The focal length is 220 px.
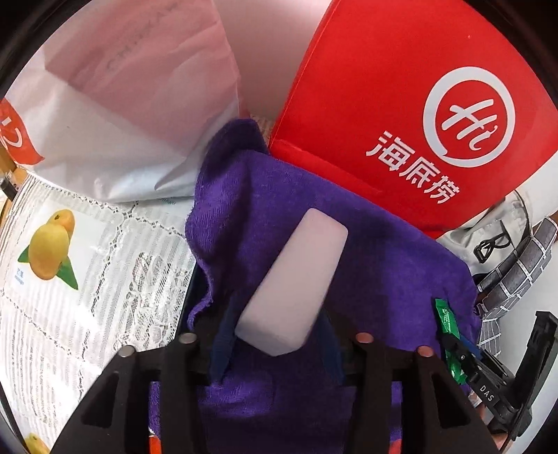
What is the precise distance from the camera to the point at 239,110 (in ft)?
0.45

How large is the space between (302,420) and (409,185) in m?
0.20

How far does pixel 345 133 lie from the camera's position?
0.13 meters

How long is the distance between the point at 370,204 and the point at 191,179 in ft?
0.49

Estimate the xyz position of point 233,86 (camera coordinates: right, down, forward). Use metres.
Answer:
(-0.028, -0.105, 0.115)

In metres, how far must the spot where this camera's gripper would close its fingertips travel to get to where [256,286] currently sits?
0.02

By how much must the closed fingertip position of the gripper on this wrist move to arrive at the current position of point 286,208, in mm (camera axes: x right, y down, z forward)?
(9, -62, 39)

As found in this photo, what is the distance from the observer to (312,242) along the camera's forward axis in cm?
11.5

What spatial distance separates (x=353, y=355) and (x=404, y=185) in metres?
0.14

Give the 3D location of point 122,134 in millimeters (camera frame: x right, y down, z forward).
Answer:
(-73, -52, 73)

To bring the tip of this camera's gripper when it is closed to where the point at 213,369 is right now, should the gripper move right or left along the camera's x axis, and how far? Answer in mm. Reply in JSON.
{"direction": "left", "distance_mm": 22}

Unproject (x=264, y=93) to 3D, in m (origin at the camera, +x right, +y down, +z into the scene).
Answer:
(-0.011, -0.152, 0.179)

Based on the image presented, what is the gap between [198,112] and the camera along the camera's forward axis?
0.342 ft

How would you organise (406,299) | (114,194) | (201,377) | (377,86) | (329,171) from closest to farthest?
(201,377)
(377,86)
(114,194)
(329,171)
(406,299)

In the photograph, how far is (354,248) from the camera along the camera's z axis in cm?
18.9

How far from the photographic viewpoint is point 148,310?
0.12 m

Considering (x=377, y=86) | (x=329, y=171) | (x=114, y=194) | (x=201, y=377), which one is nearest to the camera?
(x=201, y=377)

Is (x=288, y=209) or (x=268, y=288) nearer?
(x=268, y=288)

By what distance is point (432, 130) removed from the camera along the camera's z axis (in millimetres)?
100

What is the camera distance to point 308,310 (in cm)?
9.5

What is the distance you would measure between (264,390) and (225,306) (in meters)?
0.07

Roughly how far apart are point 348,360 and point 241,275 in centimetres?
9.5

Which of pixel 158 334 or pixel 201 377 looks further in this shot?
pixel 158 334

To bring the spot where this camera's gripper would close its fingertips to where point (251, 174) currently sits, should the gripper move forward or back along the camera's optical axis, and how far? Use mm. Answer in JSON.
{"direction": "forward", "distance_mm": 22}

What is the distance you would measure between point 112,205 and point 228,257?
0.360ft

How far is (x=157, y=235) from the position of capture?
14.4 cm

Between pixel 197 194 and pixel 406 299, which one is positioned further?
pixel 406 299
